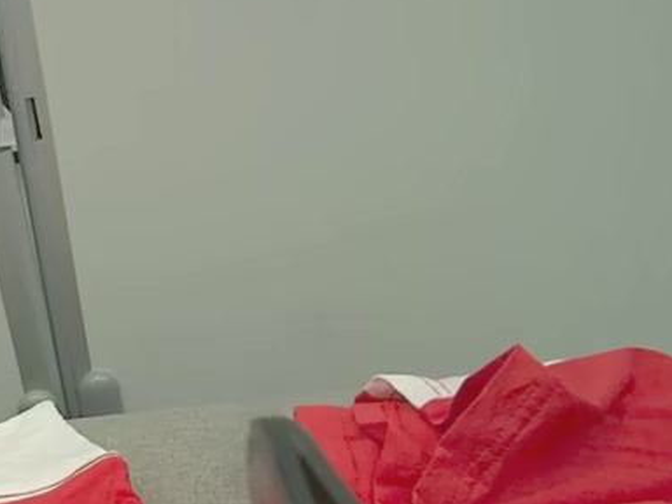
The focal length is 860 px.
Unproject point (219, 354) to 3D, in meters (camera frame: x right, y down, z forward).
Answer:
(-0.098, 0.090, 0.780)

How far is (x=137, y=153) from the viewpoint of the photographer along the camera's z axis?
709mm

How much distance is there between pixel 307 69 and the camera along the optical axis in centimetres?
71.9

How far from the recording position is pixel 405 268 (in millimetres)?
788

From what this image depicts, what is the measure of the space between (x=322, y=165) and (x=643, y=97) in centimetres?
24.0

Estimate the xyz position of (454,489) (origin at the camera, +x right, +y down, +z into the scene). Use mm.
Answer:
(36, 74, 288)

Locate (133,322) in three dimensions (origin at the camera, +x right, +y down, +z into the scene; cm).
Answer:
(-17.0, 6.0, 75.5)

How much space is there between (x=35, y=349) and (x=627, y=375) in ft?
1.700

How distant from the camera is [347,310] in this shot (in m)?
0.789

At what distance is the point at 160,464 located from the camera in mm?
402

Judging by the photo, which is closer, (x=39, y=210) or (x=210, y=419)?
(x=210, y=419)

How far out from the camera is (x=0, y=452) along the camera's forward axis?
1.347 ft

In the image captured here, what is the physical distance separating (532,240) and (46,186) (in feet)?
1.315

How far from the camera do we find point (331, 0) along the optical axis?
70.8cm

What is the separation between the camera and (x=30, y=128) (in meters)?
0.682

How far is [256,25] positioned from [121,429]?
0.371 metres

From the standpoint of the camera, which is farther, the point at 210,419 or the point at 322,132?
the point at 322,132

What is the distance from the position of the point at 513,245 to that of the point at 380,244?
10.7 centimetres

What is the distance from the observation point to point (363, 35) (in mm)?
721

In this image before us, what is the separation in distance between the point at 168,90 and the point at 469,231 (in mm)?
273
